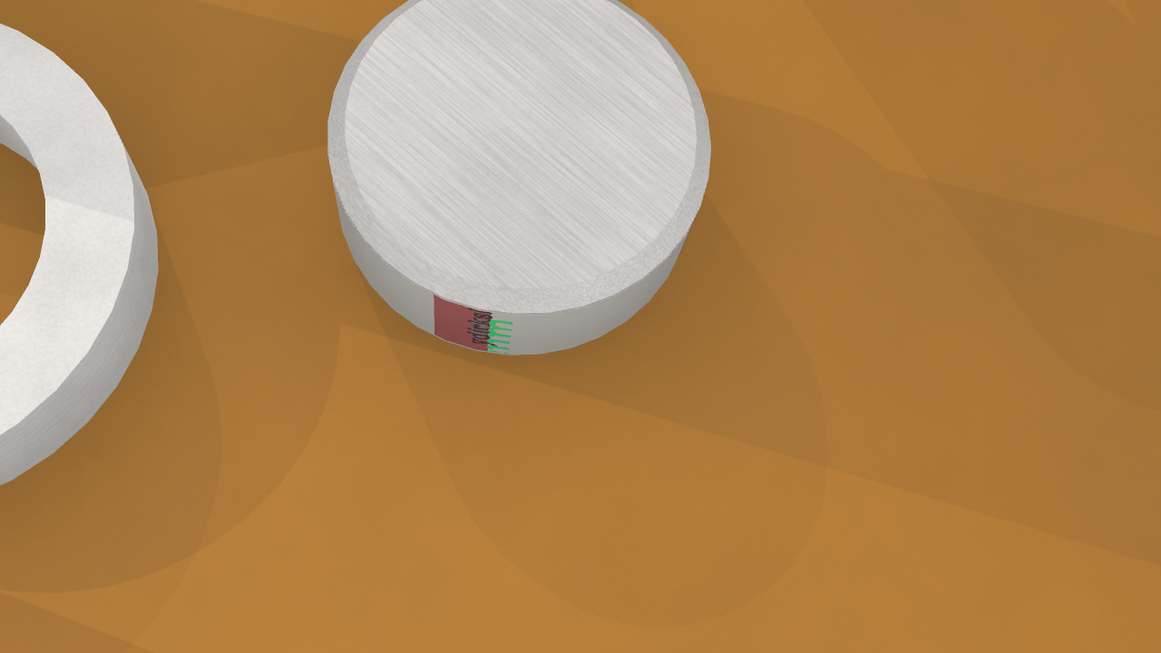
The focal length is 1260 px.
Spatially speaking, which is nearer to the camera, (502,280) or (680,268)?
(502,280)

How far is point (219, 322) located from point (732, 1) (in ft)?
0.51

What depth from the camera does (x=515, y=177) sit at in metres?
0.27

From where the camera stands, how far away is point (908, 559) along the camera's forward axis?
285 mm

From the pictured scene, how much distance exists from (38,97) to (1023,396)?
0.779 feet

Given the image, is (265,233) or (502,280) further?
(265,233)

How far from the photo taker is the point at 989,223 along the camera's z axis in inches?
12.51

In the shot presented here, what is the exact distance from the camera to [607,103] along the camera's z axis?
0.913ft

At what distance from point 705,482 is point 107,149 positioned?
0.15m

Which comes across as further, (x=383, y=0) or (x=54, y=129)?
(x=383, y=0)

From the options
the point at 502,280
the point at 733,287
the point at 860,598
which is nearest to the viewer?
the point at 502,280

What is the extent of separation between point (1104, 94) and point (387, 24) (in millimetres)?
191

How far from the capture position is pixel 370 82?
274 millimetres

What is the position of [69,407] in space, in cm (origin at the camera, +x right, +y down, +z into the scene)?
(-10.8, 1.7, 26.5)

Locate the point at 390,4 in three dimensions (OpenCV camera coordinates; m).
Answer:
(-0.049, -0.083, 0.322)

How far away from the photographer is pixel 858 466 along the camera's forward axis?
29.2 centimetres

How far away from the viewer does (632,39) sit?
0.935ft

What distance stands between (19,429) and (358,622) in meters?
0.08

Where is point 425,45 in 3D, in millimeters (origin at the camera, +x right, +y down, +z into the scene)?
(-34, -62, 279)

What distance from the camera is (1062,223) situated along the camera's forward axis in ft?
1.05

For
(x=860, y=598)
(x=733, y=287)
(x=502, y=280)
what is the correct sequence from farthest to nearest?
(x=733, y=287)
(x=860, y=598)
(x=502, y=280)

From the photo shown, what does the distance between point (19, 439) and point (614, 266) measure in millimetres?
128

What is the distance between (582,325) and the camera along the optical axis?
277mm
